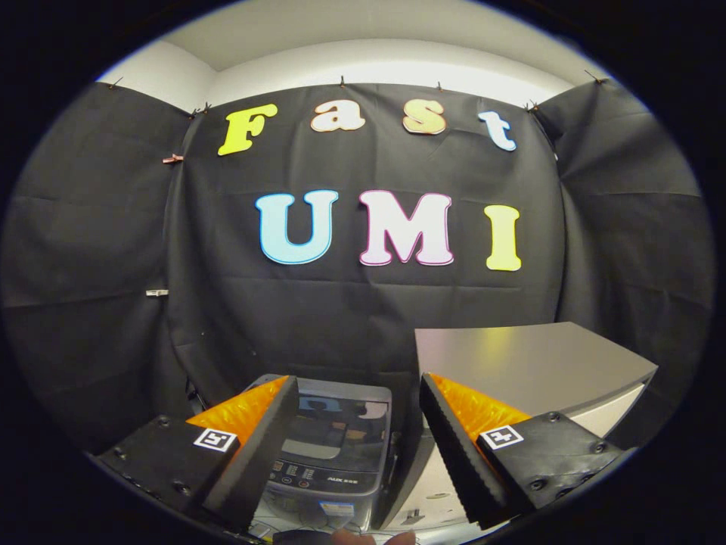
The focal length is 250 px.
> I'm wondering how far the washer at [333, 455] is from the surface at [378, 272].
approximately 69.7 cm
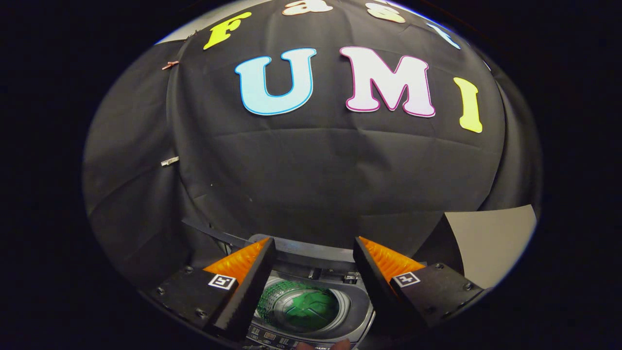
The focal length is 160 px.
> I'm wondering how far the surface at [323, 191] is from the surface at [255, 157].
approximately 31.8 cm
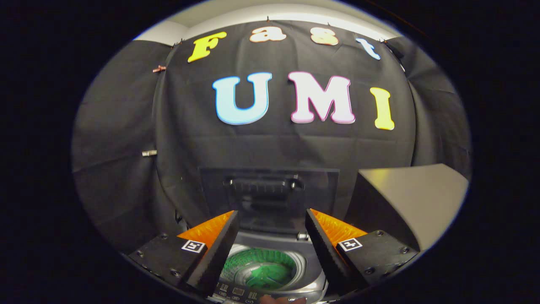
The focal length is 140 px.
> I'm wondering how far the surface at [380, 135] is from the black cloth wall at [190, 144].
approximately 112.3 cm
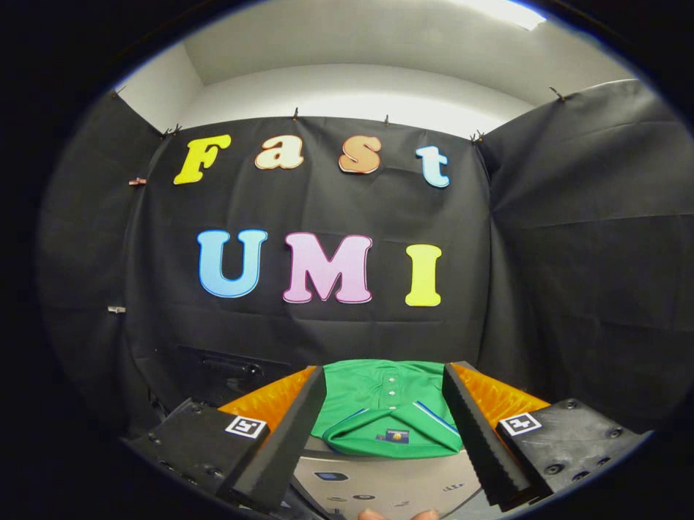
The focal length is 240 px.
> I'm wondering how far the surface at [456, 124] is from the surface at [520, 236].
approximately 93.7 cm
